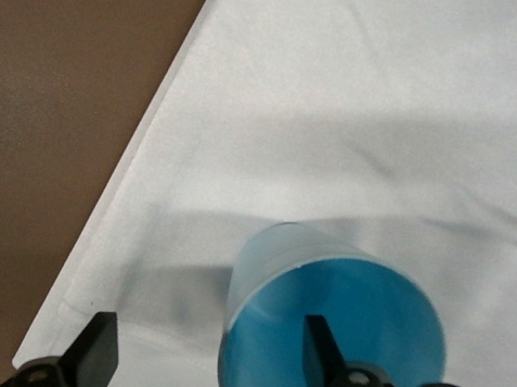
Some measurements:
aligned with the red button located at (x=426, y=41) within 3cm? The camera can't see the red button from here.
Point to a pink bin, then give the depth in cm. I can't see the pink bin here.
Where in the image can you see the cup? (x=362, y=337)
